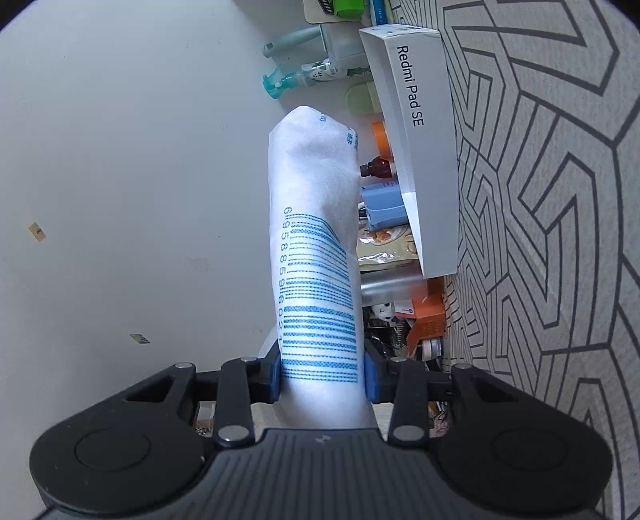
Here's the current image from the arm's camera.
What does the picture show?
A gripper is at a rolled white cloth with blue barcode-like print, with a white tablet box, a spray bottle and assorted small items behind it.
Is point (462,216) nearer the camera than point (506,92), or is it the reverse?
point (506,92)
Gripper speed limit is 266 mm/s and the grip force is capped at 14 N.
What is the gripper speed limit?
The gripper speed limit is 266 mm/s.
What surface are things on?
A plain white surface
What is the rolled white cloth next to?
The rolled white cloth is next to a white Redmi Pad SE box.
